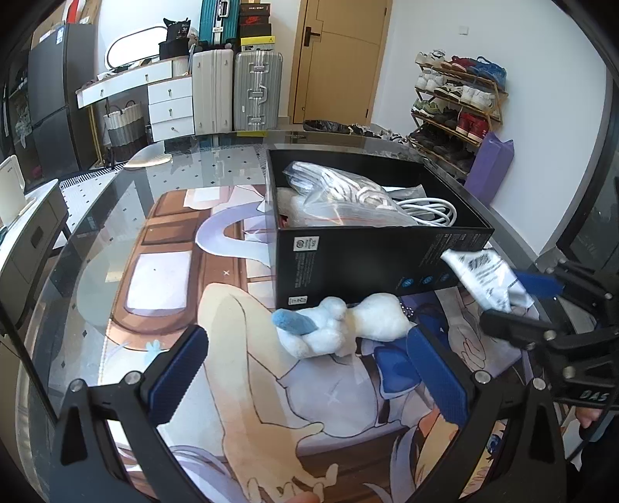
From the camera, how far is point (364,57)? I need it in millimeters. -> About 1732 millimeters.
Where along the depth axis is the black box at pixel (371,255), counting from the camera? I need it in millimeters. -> About 141 millimeters.
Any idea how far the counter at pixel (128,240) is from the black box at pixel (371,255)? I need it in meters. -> About 0.237 meters.
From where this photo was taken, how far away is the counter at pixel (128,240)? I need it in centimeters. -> About 19.8 centimeters.
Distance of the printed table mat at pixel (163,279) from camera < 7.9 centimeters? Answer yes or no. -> No.
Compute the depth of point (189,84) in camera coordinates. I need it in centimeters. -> About 120.3 centimeters.
